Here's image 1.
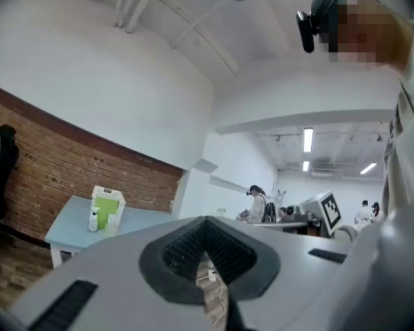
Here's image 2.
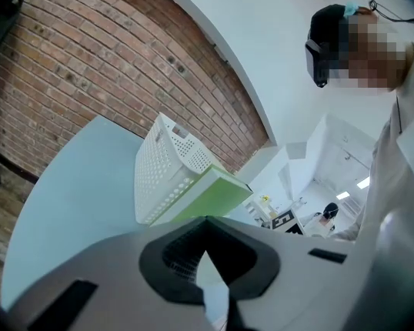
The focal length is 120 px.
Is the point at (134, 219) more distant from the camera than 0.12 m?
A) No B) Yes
B)
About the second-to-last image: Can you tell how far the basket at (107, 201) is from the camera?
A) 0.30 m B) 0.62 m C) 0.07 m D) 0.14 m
B)
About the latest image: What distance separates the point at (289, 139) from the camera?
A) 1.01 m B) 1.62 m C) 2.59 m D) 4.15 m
A)
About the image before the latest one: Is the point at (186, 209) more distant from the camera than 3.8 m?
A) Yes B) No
B)
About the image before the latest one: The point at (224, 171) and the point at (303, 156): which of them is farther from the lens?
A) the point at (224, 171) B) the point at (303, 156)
B)
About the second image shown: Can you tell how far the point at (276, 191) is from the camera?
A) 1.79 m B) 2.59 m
B)
